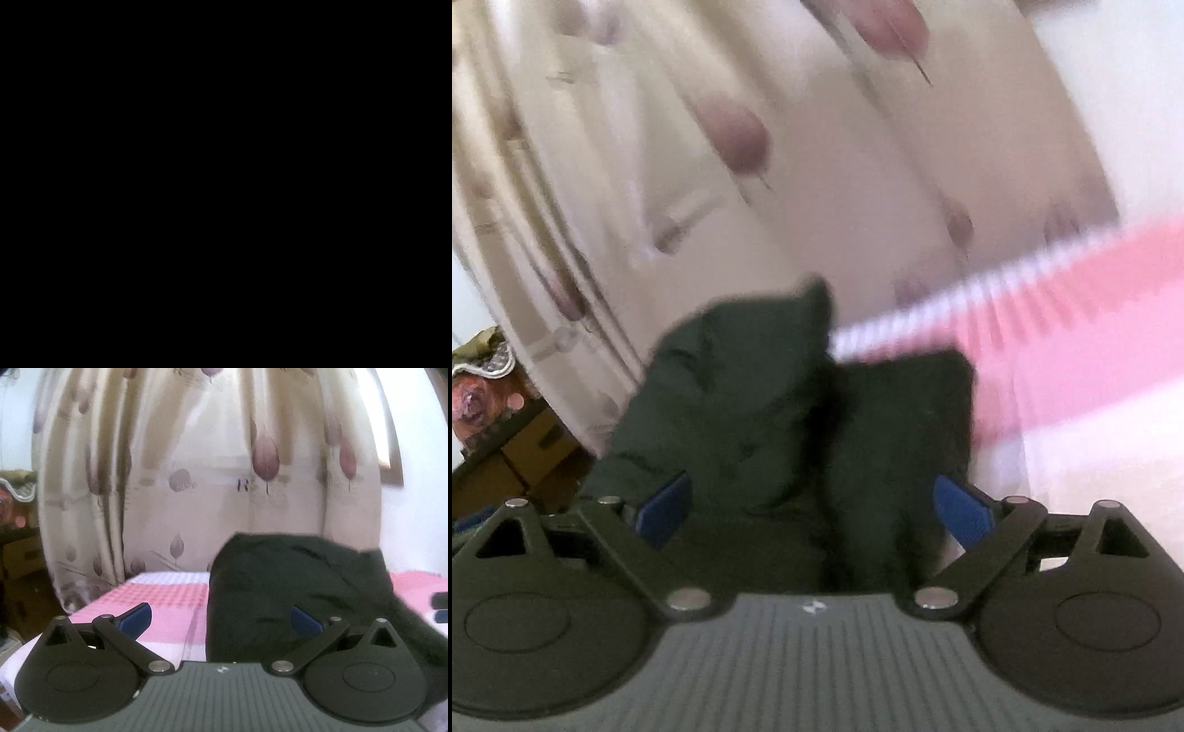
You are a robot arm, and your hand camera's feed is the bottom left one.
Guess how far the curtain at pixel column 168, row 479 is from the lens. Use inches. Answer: around 26.7 in
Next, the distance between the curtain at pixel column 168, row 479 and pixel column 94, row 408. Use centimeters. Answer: around 46.9 cm
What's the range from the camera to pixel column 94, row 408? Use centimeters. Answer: around 59.0 cm
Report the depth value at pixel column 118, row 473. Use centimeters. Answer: around 64.1 cm
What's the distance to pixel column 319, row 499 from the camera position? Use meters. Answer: around 0.632 m
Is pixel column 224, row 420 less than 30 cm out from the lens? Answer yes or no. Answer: no
